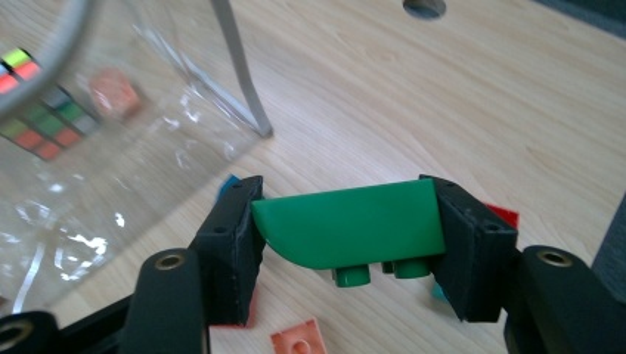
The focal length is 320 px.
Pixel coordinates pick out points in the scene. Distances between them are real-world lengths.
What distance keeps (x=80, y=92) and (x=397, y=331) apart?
355 millimetres

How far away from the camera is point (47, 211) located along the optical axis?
10.16 inches

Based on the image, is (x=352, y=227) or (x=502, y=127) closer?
(x=352, y=227)

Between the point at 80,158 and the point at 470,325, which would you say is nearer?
the point at 470,325

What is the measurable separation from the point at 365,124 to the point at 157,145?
0.188 metres

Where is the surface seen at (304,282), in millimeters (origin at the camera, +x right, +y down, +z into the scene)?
(-5, 76, 233)

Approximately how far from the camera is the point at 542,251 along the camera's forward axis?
0.069 m

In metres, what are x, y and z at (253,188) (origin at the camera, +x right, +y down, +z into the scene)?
(-0.018, 0.003, 0.096)

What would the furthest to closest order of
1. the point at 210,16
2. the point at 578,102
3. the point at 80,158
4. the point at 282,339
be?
1. the point at 210,16
2. the point at 578,102
3. the point at 80,158
4. the point at 282,339

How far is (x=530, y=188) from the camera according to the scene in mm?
264

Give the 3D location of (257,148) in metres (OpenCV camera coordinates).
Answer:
(-0.047, -0.027, 0.282)

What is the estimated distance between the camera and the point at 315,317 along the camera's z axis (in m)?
0.223

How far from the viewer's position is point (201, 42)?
0.340m

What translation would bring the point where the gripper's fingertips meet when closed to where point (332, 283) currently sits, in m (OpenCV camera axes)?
(0.006, 0.069, 0.120)

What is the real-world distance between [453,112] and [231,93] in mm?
212

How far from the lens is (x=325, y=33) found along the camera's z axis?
0.344m

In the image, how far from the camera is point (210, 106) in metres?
0.302

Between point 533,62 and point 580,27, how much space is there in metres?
0.084

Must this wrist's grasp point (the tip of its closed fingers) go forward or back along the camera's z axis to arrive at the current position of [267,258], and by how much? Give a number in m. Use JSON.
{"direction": "forward", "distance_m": 0.128}

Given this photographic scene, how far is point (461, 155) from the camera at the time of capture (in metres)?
0.278

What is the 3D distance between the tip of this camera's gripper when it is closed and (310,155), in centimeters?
16.9

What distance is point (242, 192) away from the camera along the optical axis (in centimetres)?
9.3

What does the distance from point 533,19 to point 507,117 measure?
147 millimetres

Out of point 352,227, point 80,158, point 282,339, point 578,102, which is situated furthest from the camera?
point 578,102

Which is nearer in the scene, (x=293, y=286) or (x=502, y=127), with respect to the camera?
(x=293, y=286)

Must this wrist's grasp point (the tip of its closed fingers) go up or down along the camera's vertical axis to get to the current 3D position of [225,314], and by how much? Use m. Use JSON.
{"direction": "down", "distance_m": 0.024}

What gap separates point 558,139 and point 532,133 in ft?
0.074
